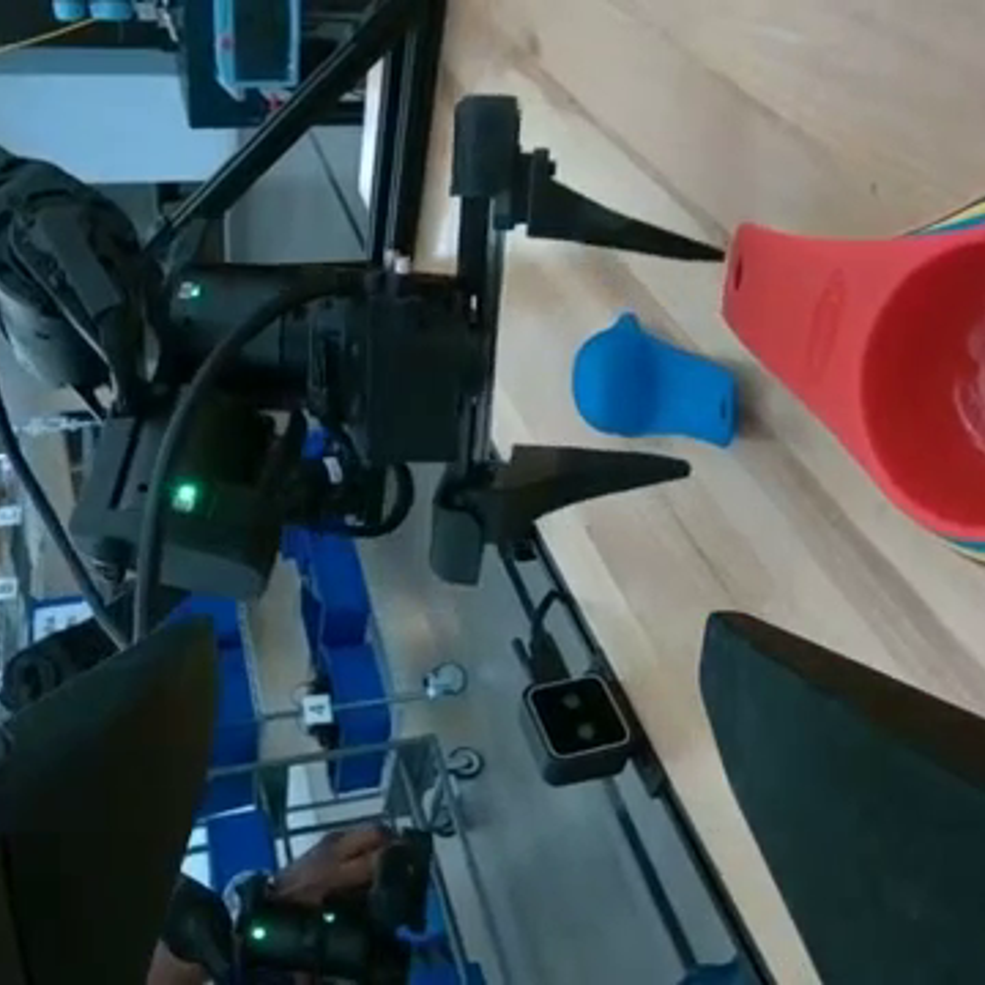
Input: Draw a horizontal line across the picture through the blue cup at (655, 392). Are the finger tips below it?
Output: Yes.
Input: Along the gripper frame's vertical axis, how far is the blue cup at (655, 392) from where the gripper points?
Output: 3.9 centimetres down.
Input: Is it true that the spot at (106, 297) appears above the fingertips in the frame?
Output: Yes.
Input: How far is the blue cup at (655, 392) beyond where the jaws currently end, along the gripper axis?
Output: 29.4 centimetres.
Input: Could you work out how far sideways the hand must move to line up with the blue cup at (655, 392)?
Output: 11.8 centimetres to the right.
